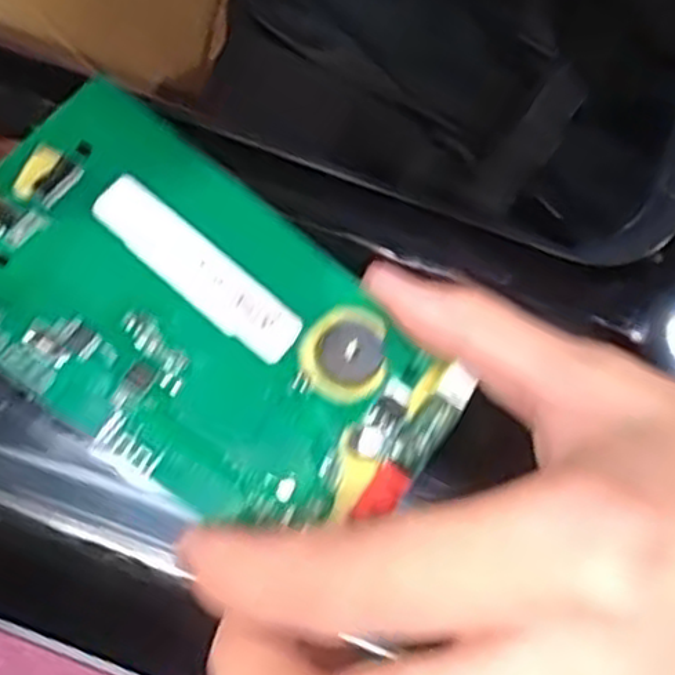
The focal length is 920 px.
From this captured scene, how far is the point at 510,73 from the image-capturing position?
1.420 ft

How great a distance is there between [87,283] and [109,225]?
1.3 centimetres

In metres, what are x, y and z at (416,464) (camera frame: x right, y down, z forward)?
(0.017, 0.027, 0.193)

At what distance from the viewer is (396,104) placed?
1.503 ft

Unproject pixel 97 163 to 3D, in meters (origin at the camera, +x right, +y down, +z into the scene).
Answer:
(-0.050, -0.036, 0.196)

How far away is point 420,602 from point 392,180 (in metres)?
0.332

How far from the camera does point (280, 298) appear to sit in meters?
0.200

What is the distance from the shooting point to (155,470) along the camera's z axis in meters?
0.187

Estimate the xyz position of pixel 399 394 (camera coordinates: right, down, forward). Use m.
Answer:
(0.014, 0.012, 0.203)

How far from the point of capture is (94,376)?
0.187 metres

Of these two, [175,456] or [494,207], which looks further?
[494,207]

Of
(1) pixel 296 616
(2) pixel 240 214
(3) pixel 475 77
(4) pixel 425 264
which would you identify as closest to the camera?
(1) pixel 296 616

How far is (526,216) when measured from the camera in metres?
0.457

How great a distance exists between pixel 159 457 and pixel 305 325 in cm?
4.1

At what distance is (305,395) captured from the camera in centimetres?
19.7

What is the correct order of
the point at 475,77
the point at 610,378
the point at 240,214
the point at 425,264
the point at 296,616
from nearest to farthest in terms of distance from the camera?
the point at 296,616
the point at 610,378
the point at 240,214
the point at 425,264
the point at 475,77

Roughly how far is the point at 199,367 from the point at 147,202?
3.7cm

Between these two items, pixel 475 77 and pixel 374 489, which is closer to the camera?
pixel 374 489

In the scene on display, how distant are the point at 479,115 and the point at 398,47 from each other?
0.172ft

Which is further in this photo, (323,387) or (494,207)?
(494,207)

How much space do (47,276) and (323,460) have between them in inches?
2.63

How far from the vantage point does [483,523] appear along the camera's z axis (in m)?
0.149

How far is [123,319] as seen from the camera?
191 mm
